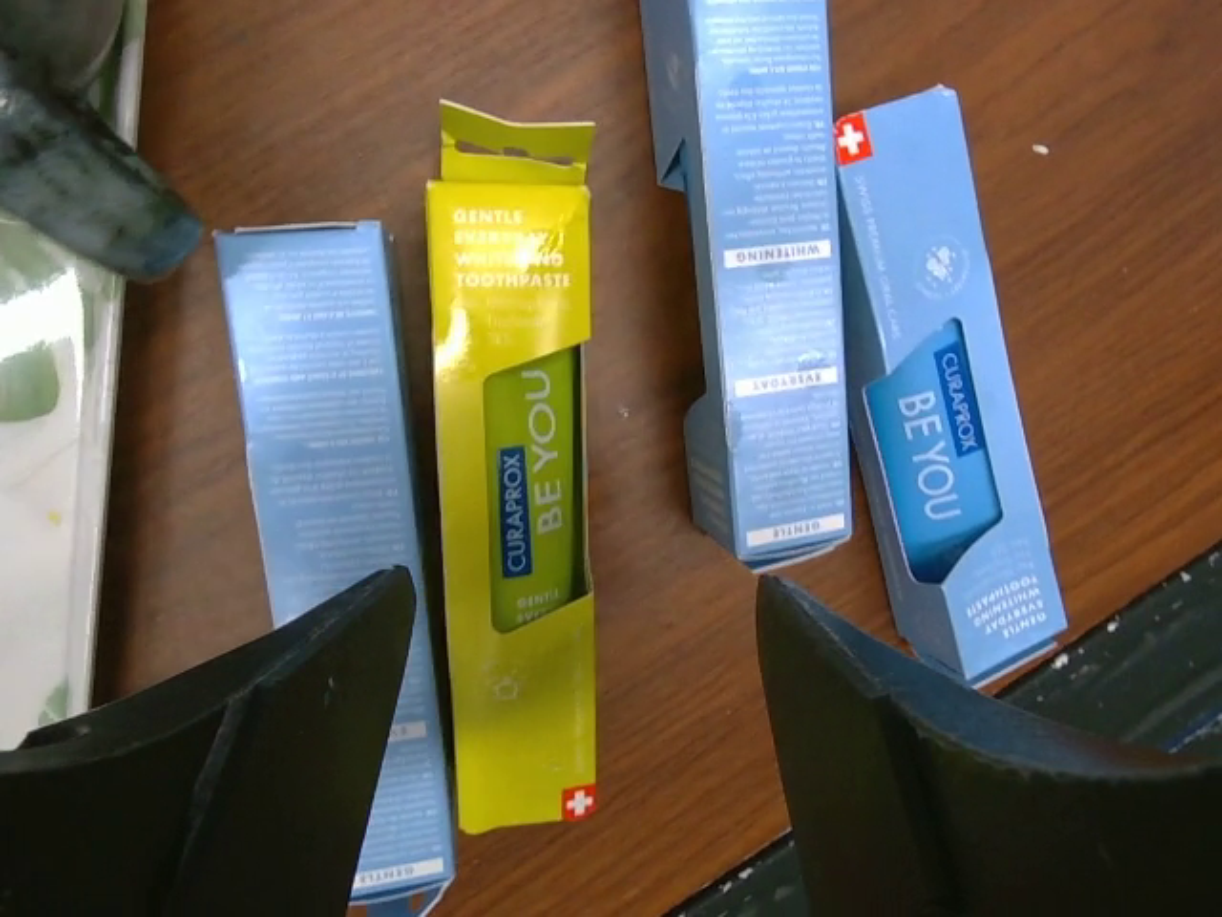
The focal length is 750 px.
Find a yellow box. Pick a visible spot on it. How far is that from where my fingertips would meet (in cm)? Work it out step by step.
Where the fingertips would meet: pixel (581, 587), depth ~ 14.8 cm
Yellow box: pixel (583, 612), depth ~ 18.3 cm
Ahead = object depth - fingertip depth = 18.3 - 14.8 = 3.5 cm
Right of the fingertips ~ -0.2 cm
Down from the fingertips ~ 1.2 cm
Total distance = sqrt(ahead**2 + right**2 + down**2) = sqrt(3.5**2 + (-0.2)**2 + 1.2**2) = 3.7 cm
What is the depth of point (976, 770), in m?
0.06
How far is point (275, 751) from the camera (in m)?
0.09
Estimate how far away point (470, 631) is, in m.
0.17
